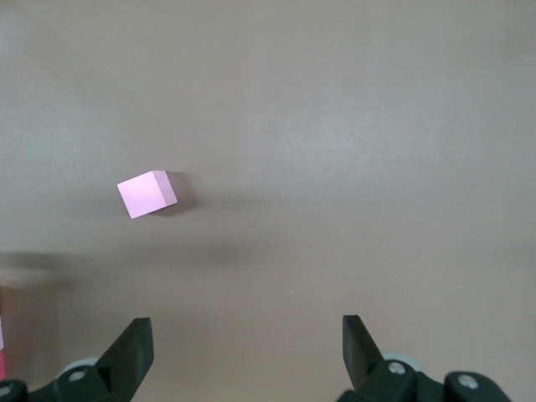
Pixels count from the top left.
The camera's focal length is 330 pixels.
### Along the gripper's pointing direction, how far is the fingertip plane from the pink block @ (147, 193)?
~0.347m

### How far must the end effector travel sideways and vertically to aim directly at the pink block @ (147, 193)?
Left 0.176m; up 0.035m

